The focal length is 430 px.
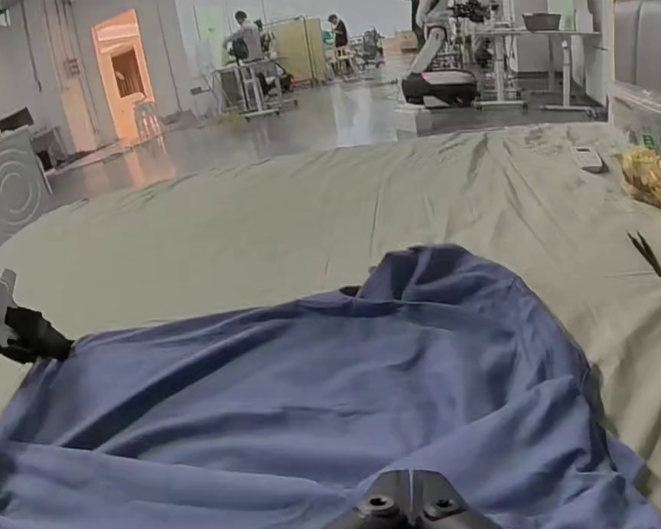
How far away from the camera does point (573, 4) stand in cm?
288.4

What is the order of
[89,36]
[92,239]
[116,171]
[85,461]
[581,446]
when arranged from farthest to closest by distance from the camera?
[89,36], [116,171], [92,239], [85,461], [581,446]

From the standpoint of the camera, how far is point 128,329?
0.543 m

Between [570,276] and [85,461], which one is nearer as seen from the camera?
[85,461]

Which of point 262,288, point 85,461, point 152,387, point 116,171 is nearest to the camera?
point 85,461

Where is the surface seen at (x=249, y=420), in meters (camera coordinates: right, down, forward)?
(-0.076, 0.137, 0.368)

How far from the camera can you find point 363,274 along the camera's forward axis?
0.547 metres

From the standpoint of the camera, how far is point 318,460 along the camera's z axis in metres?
0.319

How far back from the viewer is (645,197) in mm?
553

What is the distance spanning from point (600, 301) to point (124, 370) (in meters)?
0.540

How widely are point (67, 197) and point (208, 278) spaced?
4820 mm

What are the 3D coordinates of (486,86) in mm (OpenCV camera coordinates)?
(1637, -1991, 4305)

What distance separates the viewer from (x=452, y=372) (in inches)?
14.28

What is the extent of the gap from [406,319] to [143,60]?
25.528ft

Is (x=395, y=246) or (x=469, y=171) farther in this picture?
(x=469, y=171)

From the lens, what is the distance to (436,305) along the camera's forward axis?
43.0 cm

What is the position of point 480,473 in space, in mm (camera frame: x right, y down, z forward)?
(95, 138, 251)

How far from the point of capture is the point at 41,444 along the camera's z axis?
377mm

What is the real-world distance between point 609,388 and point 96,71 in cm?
843.6

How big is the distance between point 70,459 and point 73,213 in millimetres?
1175

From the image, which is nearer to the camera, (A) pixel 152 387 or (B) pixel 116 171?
(A) pixel 152 387

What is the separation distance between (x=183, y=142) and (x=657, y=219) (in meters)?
5.673

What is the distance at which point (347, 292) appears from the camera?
0.503 meters
